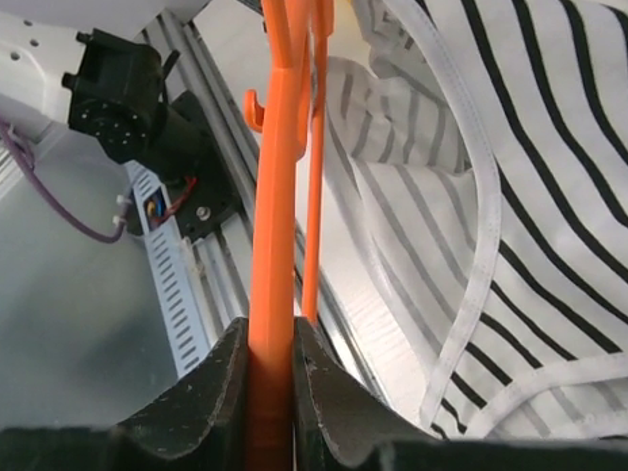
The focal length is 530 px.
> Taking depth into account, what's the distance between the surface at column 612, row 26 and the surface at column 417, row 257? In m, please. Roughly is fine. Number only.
0.16
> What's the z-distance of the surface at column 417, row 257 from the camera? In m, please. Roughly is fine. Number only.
0.31
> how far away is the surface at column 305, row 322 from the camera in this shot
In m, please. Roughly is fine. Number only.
0.14
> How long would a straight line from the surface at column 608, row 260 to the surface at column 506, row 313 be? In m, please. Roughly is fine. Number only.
0.05
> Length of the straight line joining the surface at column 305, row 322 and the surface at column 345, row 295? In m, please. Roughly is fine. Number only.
0.26
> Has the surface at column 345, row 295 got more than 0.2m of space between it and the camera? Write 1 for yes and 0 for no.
1
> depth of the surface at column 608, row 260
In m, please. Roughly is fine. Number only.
0.26
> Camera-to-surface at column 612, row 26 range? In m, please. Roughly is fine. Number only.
0.28
